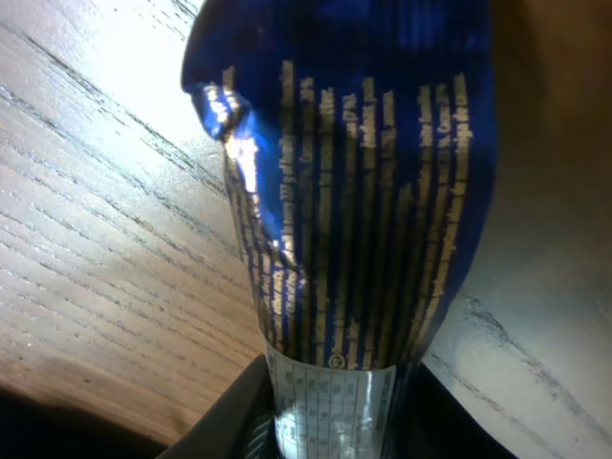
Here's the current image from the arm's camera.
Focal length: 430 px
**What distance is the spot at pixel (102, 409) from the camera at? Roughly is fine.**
about 15 centimetres

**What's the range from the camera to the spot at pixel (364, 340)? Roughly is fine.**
about 6 centimetres

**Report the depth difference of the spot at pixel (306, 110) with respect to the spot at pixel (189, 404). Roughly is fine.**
about -9 centimetres

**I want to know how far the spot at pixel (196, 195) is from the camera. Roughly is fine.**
about 8 centimetres

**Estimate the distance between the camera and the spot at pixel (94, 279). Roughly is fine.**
about 10 centimetres

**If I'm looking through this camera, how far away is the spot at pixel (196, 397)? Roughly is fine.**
about 13 centimetres

